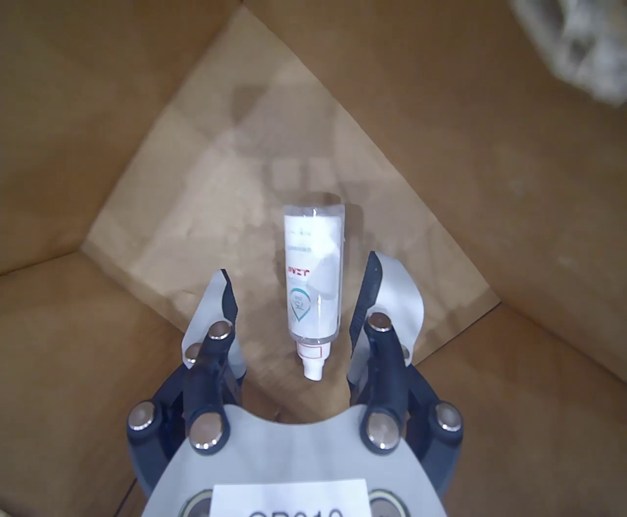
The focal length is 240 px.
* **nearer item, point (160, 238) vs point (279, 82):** Point (279, 82)
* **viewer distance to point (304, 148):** 162 mm
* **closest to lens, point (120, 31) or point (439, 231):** Point (120, 31)
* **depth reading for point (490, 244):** 131 mm
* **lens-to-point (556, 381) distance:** 131 mm
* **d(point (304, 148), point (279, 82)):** 44 mm
